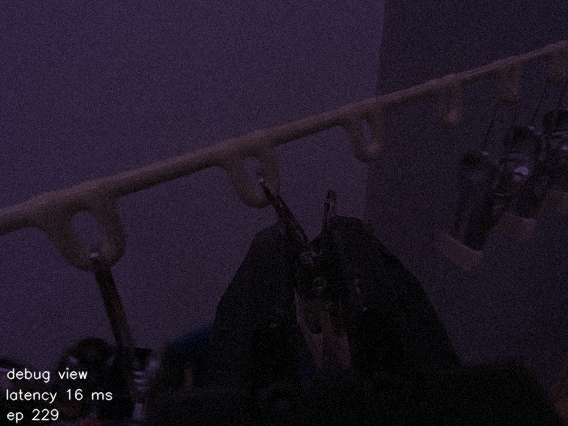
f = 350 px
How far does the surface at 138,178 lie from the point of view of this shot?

0.086m

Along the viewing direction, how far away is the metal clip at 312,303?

0.098m

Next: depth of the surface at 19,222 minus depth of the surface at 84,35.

-0.527m

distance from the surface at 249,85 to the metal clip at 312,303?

0.737m

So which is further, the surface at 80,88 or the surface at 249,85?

The surface at 249,85

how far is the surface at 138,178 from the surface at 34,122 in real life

0.693m

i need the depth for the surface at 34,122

0.623m

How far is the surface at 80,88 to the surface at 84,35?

0.090m

